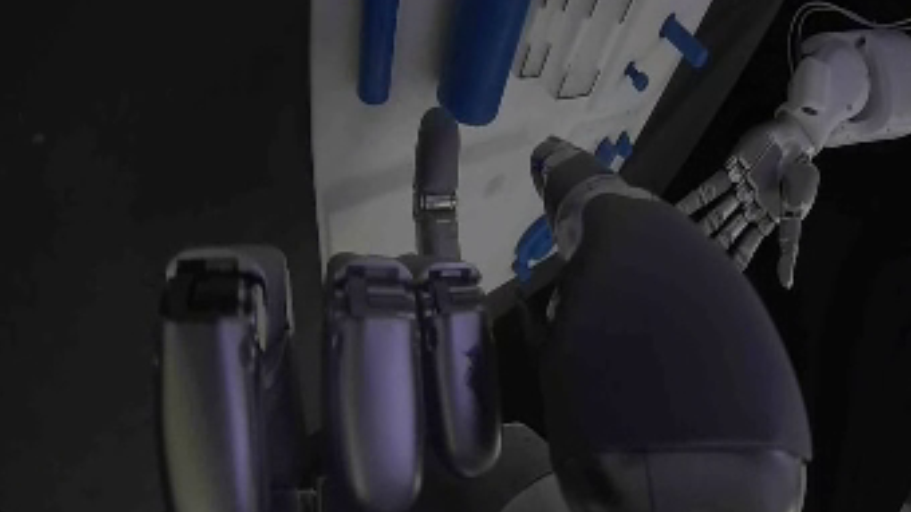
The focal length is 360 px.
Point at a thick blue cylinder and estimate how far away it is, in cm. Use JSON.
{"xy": [494, 4], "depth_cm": 11.4}
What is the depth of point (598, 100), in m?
0.285
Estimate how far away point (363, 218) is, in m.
0.185
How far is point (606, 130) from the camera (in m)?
0.333
